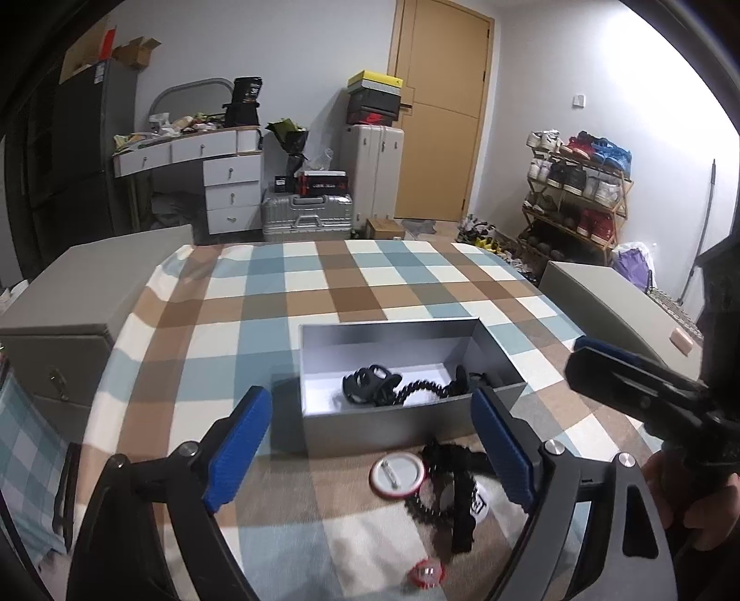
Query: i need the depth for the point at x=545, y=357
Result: 13.3 in
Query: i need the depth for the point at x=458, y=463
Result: 7.7 in
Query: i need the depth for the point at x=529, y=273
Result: 58.4 in
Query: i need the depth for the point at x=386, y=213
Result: 66.9 in
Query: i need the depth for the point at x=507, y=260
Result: 58.5 in
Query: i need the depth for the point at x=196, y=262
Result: 17.2 in
